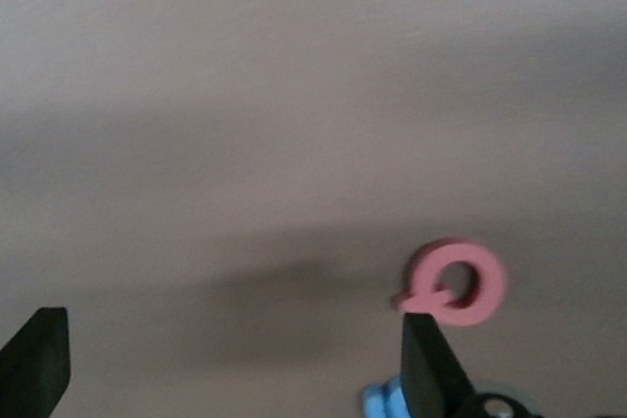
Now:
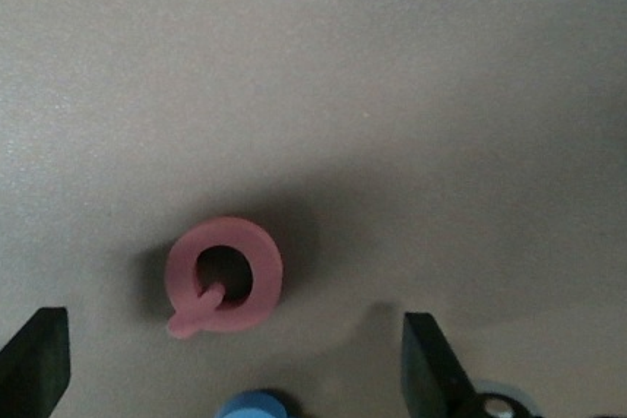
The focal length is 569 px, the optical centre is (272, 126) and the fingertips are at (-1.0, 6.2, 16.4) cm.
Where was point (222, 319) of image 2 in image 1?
[447, 314]
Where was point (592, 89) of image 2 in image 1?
out of view
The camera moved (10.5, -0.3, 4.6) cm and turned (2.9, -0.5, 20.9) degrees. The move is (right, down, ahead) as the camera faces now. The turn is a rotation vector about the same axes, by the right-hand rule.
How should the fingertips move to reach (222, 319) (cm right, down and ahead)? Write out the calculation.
Match in image 1: (447, 314)
Lens distortion: small
With the camera's turn undone = (447, 314) rotated by (-2.9, 0.5, -20.9) degrees = (517, 269)
Disparity in x = 517 - 222 = 295 px
Pixels from centre = 517 - 272 = 245 px
Depth = (focal length * move right - pixels from centre * move ahead) / disparity = (569 * 10.5 - 245 * 4.6) / 295 = (5974.5 - 1127) / 295 = 4847.5 / 295 = 16.4 cm
Right of the camera = (x - centre x) * depth / focal length = (222 - 272) * 16.4 / 569 = -1.4 cm
Down from the camera = (y - centre y) * depth / focal length = (319 - 126) * 16.4 / 569 = 5.6 cm
From the fingertips = (right, down, depth) - fingertips = (-1.4, 5.6, 16.4) - (-1.0, 6.2, 16.4) = (-0.4, -0.6, 0.0) cm
Between the fingers? yes
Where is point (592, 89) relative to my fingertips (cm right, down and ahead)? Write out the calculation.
Match in image 1: out of view, so can't triangulate
Estimated depth ~ 15.3 cm
Right of the camera = (x - centre x) * depth / focal length = (592 - 272) * 15.3 / 569 = 8.6 cm
Down from the camera = (y - centre y) * depth / focal length = (89 - 126) * 15.3 / 569 = -1.0 cm
From the fingertips = (right, down, depth) - fingertips = (8.6, -1.0, 15.3) - (-1.0, 6.2, 16.4) = (9.6, -7.2, -1.1) cm
Between the fingers? no
